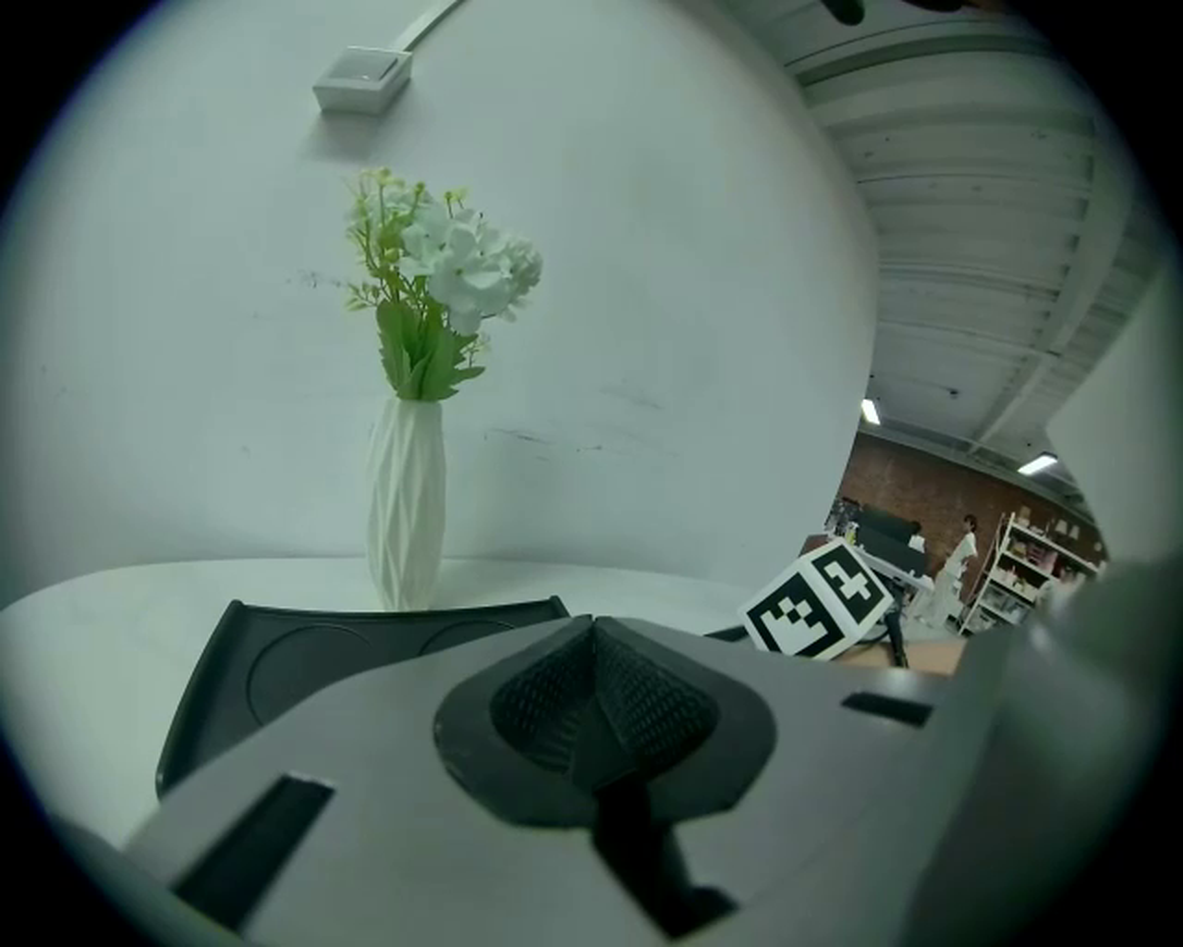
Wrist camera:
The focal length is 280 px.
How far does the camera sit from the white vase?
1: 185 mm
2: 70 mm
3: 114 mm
1: 185 mm
